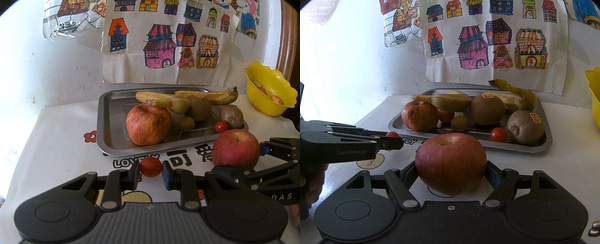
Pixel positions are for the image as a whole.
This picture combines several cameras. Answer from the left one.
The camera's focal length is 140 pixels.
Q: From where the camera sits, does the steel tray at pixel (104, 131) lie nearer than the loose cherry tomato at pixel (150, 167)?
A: Nope
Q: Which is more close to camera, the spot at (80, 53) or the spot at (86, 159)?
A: The spot at (86, 159)
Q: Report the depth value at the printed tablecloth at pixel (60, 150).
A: 0.189 meters
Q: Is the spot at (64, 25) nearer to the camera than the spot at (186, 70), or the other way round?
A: The spot at (64, 25)
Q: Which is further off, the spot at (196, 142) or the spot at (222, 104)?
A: The spot at (222, 104)
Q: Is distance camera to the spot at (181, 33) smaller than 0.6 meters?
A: Yep
